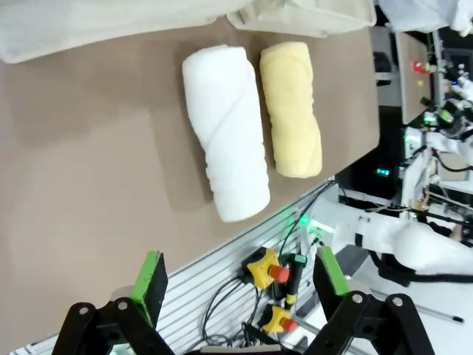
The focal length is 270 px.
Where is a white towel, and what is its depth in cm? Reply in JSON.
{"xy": [222, 101], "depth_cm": 28.9}
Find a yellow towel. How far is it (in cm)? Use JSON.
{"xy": [284, 63], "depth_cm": 35.2}
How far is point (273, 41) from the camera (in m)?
0.413
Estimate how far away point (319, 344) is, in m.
0.072
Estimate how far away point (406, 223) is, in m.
0.628
